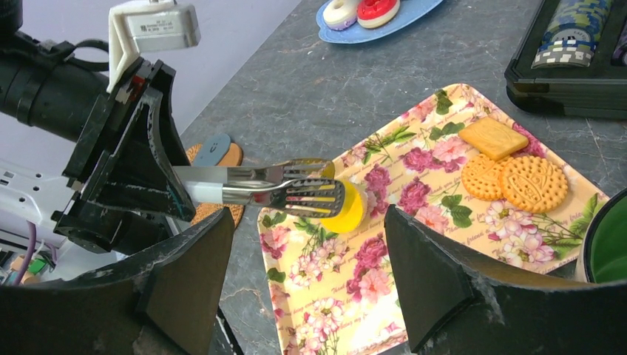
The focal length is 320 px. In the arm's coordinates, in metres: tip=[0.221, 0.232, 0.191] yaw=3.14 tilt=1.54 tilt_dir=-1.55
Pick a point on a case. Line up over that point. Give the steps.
Case: at (565, 92)
Spot straight below the gripper: (415, 306)
Offset right in the image: about 0.163 m
Offset up in the image: about 0.136 m
Image right, in the arm's axes = (cos(yaw), sin(yaw)) = (cos(3.14), sin(3.14)) = (-1.000, 0.002)
Image up, in the arm's axes = (-sin(yaw), cos(yaw)) = (-0.002, -1.000)
Move = offset right * image right + offset up * image up = 0.163 * (-1.000, 0.002) + 0.136 * (-0.002, -1.000) = (-0.163, -0.136) m
Target = tip + move = (0.221, 0.232) + (-0.163, -0.136) = (0.058, 0.096) m
Length of the move = sqrt((-0.163)^2 + (-0.136)^2) = 0.212 m
Already lined up (within 0.02 m)? 0.212 >= 0.02, so no
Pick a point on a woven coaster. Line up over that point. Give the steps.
Woven coaster: at (231, 155)
Spot straight below the gripper: (415, 306)
Offset right in the image: about -0.255 m
Offset up in the image: about 0.279 m
Image right, in the arm's axes = (cos(yaw), sin(yaw)) = (cos(3.14), sin(3.14)) = (-1.000, 0.002)
Image up, in the arm's axes = (-sin(yaw), cos(yaw)) = (-0.002, -1.000)
Move = offset right * image right + offset up * image up = -0.255 * (-1.000, 0.002) + 0.279 * (-0.002, -1.000) = (0.254, -0.280) m
Target = tip + move = (0.221, 0.232) + (0.254, -0.280) = (0.475, -0.048) m
Length of the move = sqrt(0.254^2 + (-0.280)^2) = 0.378 m
Already lined up (within 0.02 m)? 0.378 >= 0.02, so no
